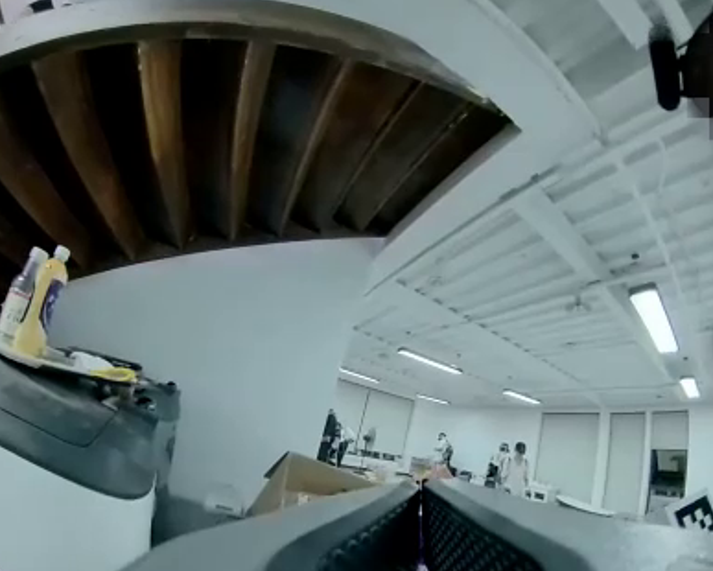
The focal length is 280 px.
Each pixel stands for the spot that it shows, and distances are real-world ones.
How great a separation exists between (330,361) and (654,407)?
549.2 centimetres

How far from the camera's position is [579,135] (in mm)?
872

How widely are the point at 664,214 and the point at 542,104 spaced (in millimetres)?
1126

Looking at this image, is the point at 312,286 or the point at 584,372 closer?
the point at 312,286

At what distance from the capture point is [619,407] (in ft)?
9.987

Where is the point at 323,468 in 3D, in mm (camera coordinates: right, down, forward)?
(-204, 889, 1210)

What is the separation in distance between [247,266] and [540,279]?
7.261 ft

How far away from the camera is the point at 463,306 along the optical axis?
2851 mm

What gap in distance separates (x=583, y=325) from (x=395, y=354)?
251.6 cm

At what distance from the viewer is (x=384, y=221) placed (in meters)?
2.102

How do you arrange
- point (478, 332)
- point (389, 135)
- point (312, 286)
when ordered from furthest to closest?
point (478, 332) > point (312, 286) > point (389, 135)

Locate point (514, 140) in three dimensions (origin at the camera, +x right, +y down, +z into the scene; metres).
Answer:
(0.634, -0.655, 1.037)

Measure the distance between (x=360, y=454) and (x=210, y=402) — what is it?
3.623m

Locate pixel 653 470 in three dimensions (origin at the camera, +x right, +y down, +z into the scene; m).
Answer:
(5.173, 3.140, 2.414)

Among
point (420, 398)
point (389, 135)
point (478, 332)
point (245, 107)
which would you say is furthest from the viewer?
point (420, 398)

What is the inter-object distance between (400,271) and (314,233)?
772 millimetres

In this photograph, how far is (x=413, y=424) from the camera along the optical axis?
467.5 centimetres

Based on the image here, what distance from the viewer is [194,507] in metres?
1.199

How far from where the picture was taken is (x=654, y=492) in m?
2.208

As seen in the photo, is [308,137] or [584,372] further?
[584,372]

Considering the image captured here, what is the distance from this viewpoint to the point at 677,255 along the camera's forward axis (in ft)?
3.773

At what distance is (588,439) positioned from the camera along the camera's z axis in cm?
318.9

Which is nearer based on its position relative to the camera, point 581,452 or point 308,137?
point 308,137
